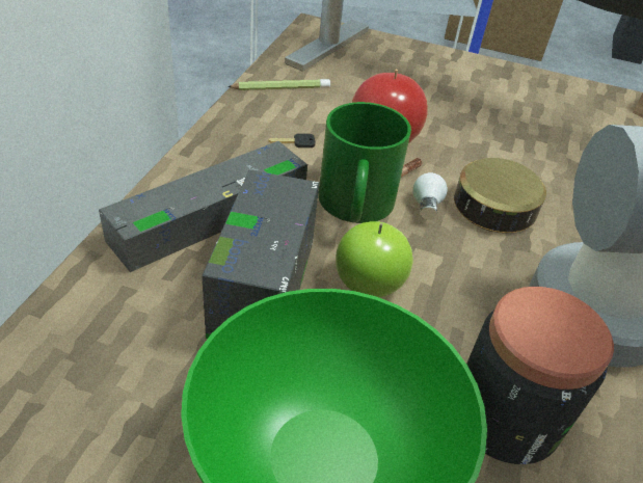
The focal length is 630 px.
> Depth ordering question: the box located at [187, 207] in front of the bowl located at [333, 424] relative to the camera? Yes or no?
no
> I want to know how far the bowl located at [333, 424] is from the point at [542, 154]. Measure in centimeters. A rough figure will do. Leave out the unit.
44
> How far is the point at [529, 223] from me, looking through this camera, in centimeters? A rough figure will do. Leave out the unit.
63
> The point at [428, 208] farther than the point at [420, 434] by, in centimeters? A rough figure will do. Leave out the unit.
18
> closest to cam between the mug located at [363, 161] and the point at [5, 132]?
mug located at [363, 161]
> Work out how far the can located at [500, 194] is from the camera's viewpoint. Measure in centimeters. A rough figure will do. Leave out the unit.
62
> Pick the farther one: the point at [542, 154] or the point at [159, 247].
point at [542, 154]
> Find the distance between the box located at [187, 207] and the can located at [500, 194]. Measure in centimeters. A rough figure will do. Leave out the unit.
30
